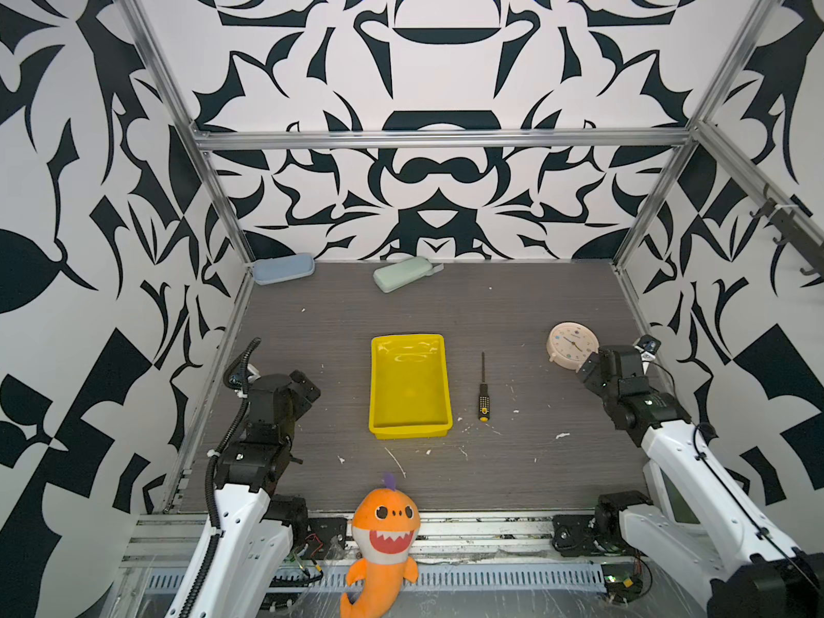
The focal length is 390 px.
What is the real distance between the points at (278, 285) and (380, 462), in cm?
61.7
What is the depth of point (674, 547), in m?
0.54
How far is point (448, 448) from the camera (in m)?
0.87
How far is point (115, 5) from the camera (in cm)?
73.4
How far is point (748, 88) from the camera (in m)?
0.81
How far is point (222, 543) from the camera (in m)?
0.47
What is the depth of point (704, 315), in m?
0.92
